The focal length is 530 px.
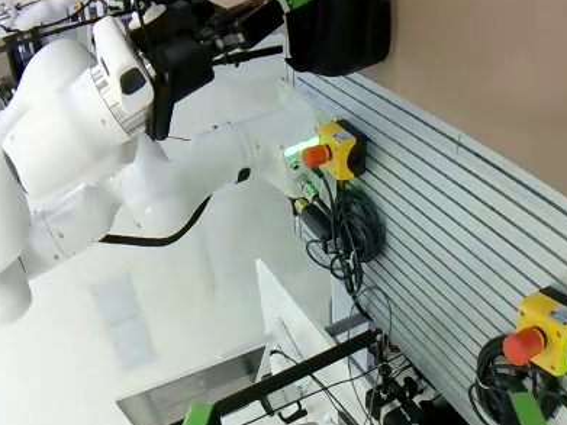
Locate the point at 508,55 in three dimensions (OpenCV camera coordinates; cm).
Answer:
(17.7, -13.0, 38.7)

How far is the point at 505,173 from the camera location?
61.1 cm

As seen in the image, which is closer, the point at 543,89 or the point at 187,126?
the point at 543,89

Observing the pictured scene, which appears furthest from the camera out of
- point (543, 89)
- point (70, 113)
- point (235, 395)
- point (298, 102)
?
point (298, 102)

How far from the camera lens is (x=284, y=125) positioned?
38.83 inches

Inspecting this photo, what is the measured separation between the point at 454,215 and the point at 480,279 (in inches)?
4.00

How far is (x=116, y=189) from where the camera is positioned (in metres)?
0.887

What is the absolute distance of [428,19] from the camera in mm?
460

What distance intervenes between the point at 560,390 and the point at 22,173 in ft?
2.275

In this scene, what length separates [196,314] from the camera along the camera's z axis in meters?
1.951

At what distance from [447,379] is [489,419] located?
15.4 cm

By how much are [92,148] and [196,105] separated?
827 mm

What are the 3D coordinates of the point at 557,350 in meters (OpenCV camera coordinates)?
(0.313, 0.156, 0.532)

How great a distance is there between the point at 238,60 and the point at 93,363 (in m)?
1.244

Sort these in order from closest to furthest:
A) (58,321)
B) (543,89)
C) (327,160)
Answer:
(543,89) → (327,160) → (58,321)

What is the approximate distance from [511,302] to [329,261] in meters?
0.529

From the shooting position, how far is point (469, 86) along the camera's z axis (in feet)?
1.449

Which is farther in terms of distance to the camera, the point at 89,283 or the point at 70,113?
the point at 89,283

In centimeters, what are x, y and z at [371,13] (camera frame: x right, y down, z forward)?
(8.2, -19.7, 49.0)

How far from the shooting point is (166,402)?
40.80 inches

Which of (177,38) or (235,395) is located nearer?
(177,38)

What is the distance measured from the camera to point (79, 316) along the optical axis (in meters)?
1.733

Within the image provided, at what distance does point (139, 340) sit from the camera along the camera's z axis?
1898 mm
